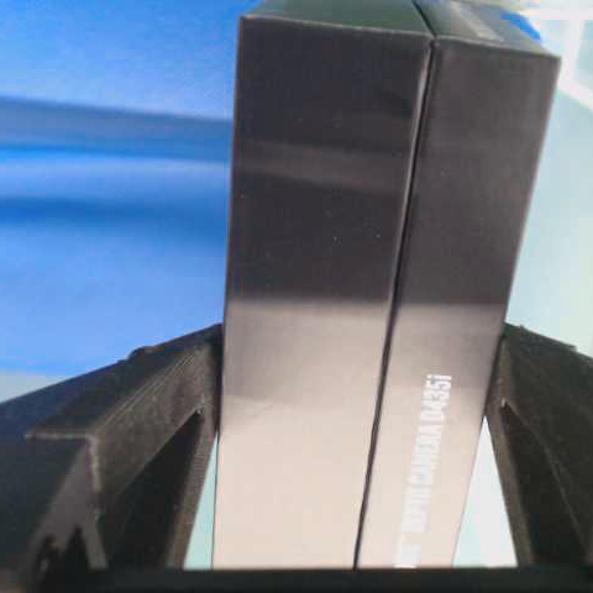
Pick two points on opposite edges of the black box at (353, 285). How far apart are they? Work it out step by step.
Real size ≈ 4.7 cm
Opposite edges: (227, 279), (509, 293)
Apparent size = √((509 - 227)² + (293 - 279)²) = 282 px
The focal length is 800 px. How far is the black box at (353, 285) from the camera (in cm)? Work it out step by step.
Depth = focal length × real size / apparent size = 800 × 4.7 / 282 = 13.3 cm
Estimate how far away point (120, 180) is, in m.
0.274
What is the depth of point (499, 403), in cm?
14.7
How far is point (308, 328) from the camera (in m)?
0.137
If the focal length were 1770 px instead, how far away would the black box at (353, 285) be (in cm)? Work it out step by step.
Depth = focal length × real size / apparent size = 1770 × 4.7 / 282 = 29.5 cm
